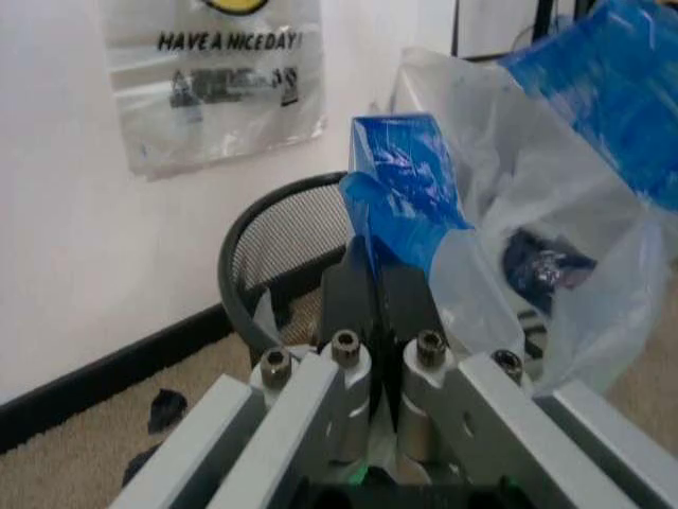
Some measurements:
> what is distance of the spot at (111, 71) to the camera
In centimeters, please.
39.6 cm
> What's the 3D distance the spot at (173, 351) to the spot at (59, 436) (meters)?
0.153 m
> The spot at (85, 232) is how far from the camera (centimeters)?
42.6 cm
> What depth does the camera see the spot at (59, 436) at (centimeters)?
44.9 cm
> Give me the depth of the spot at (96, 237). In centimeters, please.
43.5 cm
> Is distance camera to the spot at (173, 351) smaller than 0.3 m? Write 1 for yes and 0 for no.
0
